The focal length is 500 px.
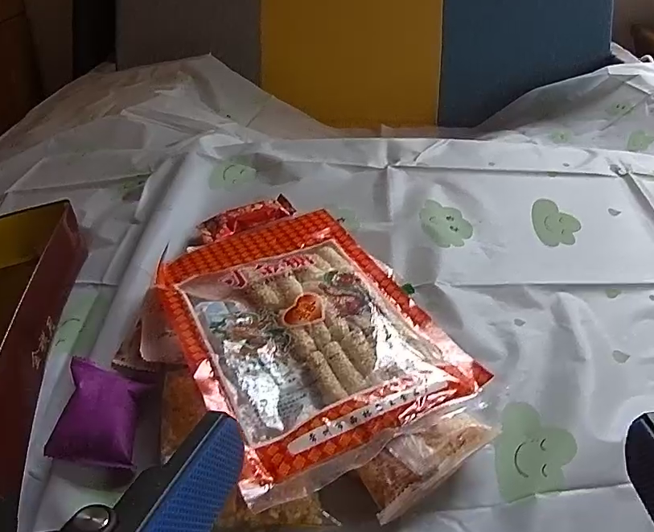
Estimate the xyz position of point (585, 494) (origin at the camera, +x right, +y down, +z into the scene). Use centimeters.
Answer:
(12.6, 11.8, 20.6)

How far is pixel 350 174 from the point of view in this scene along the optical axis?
468mm

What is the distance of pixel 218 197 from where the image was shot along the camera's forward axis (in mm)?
447

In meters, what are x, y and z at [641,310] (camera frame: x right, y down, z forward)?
(0.226, 0.033, 0.305)

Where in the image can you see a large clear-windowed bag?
(306, 344)

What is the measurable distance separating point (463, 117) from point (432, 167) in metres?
0.578

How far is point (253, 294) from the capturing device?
0.298 m

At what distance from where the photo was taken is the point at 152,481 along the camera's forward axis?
8.4 cm

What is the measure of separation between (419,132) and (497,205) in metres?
0.572

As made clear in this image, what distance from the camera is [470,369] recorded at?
0.256 metres

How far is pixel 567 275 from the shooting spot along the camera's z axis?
34.0cm

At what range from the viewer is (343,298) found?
29.0 centimetres

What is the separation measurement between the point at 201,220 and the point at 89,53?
99.1cm

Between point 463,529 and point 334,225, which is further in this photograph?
point 334,225

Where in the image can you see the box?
[2,360]

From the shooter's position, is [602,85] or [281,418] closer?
[281,418]

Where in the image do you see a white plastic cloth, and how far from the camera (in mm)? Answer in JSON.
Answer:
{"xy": [605, 273], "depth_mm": 338}

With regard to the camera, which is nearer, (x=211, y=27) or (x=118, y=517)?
(x=118, y=517)

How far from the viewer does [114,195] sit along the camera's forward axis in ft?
1.575
